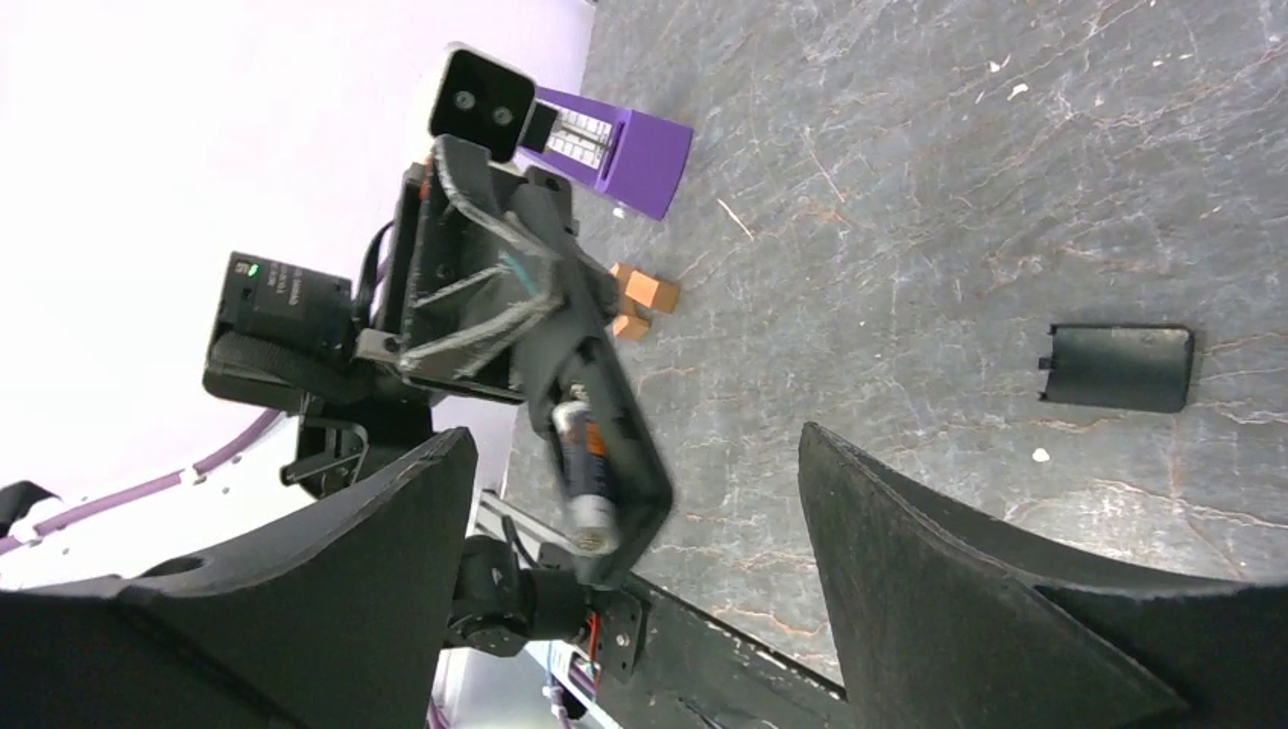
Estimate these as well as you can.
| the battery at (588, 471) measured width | 1.2 centimetres. |
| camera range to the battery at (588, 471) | 15.3 centimetres. |
